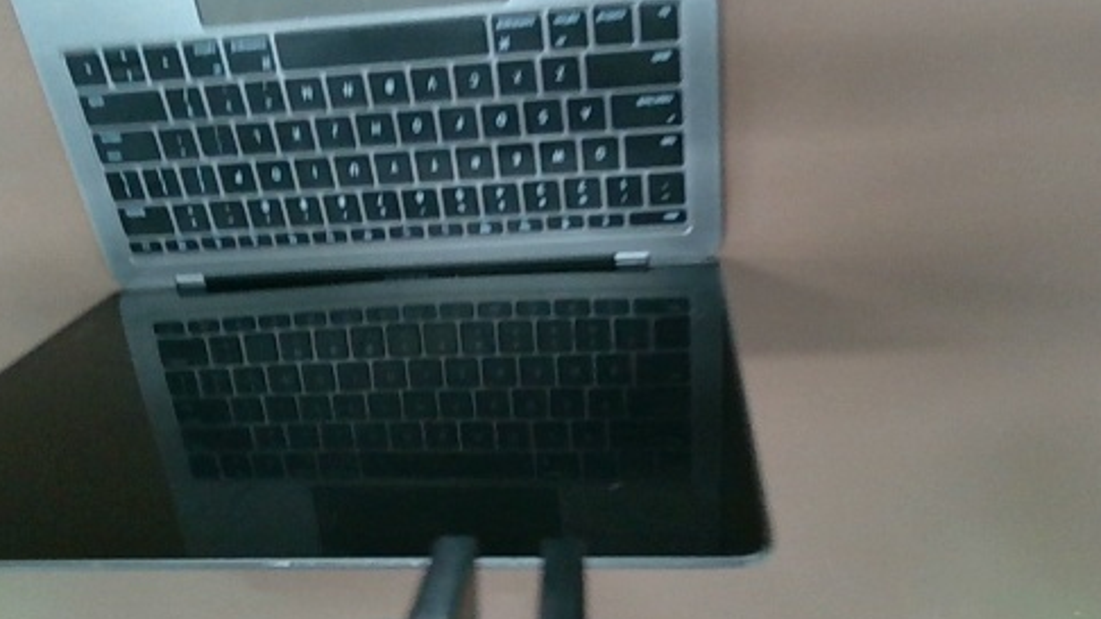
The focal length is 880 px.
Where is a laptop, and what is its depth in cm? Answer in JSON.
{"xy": [374, 32], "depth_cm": 37.3}
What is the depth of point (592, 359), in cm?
33.6
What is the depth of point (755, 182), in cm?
40.1
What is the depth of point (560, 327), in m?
0.364
